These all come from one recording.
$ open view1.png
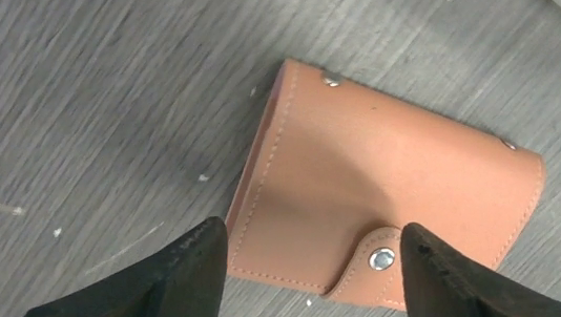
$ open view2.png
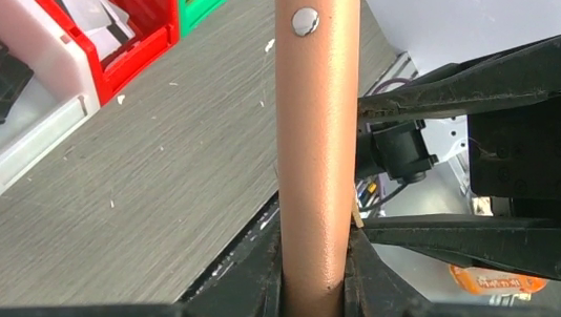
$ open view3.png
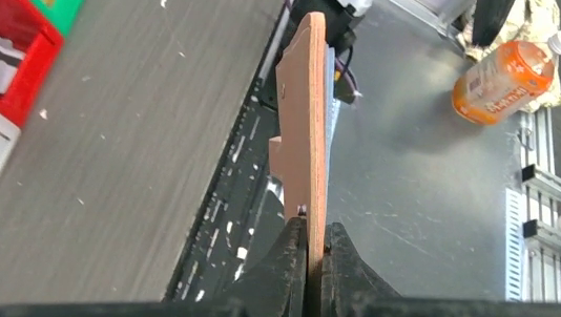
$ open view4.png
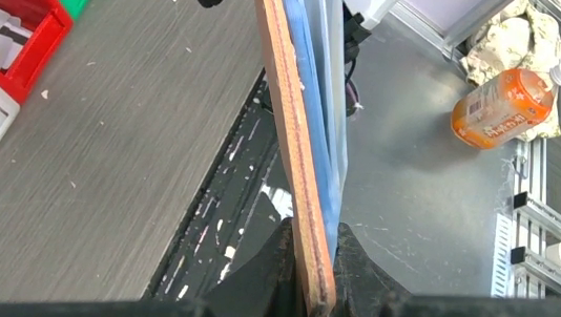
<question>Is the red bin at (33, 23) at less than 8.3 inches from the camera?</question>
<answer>No</answer>
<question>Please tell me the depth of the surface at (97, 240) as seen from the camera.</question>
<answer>18.5 inches</answer>
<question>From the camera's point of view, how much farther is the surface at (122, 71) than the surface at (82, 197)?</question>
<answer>3.0 inches</answer>
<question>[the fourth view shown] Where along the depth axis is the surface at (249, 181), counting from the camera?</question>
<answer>22.5 inches</answer>
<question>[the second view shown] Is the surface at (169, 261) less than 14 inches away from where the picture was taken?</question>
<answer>No</answer>
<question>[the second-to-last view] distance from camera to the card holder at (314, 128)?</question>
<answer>5.0 inches</answer>
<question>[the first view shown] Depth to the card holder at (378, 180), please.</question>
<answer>6.0 inches</answer>
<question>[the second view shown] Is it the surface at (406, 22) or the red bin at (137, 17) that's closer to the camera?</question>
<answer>The red bin at (137, 17)</answer>
